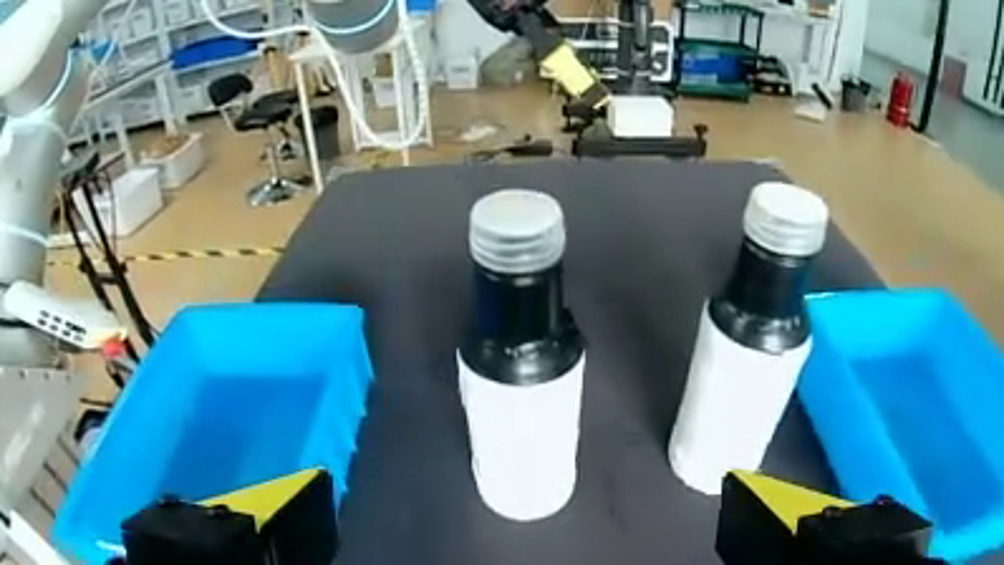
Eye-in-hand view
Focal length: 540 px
Operator: gripper aperture needed for the cap near column 515, row 225, in cm? Leave out the unit.
Robot: 3.8
Operator: Work out how far the bottle near column 750, row 351 is from the camera's viewpoint. I need it in cm. Leave out the unit.
Robot: 25.6
Operator: I'd like to know the distance between the cap near column 515, row 225 and the bottle near column 750, row 351. I need it in cm. Leave out the unit.
Robot: 13.5
